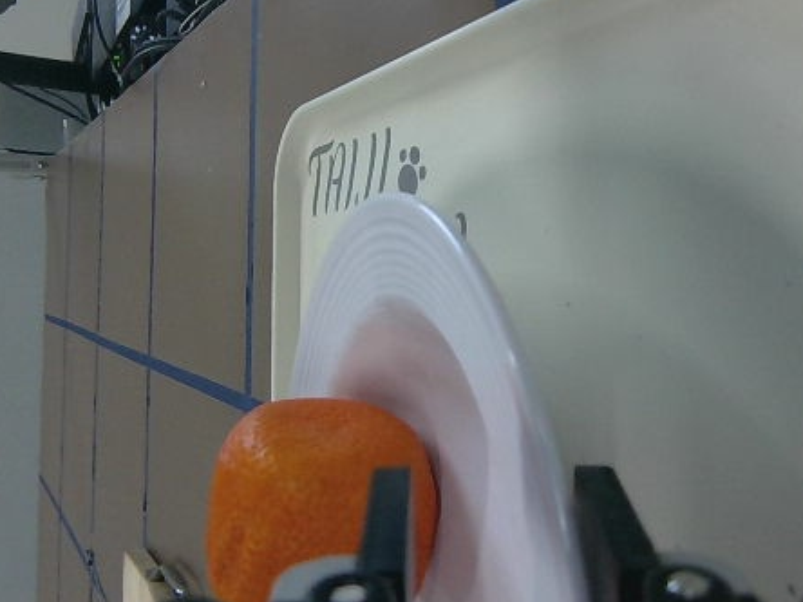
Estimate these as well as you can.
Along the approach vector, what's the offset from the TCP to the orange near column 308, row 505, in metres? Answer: About 0.044 metres, forward only.
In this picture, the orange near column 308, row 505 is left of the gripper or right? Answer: The answer is left.
